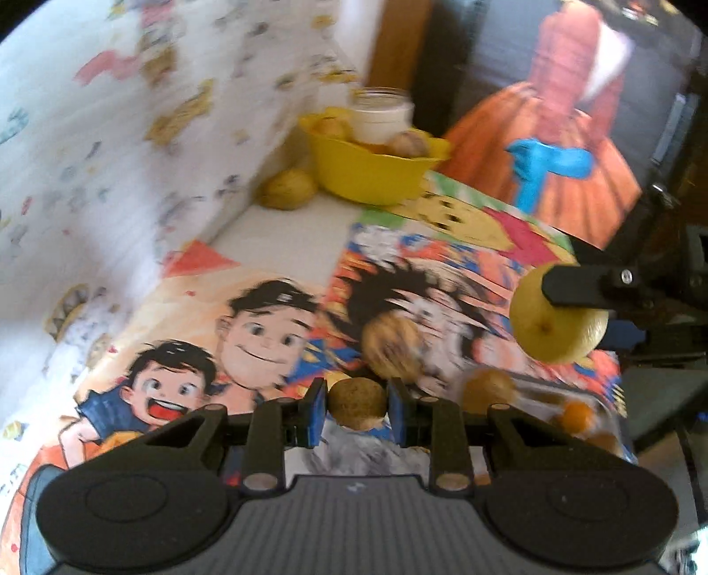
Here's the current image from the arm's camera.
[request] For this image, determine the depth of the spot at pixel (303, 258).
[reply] About 34.2 cm from the camera.
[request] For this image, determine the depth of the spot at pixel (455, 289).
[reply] About 35.8 cm from the camera.
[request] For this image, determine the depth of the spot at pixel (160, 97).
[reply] About 13.4 cm from the camera.
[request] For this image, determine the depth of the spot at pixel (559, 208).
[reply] About 75.1 cm from the camera.
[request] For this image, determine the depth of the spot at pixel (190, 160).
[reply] About 19.4 cm from the camera.
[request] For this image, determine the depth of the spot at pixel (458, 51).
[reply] About 54.6 cm from the camera.
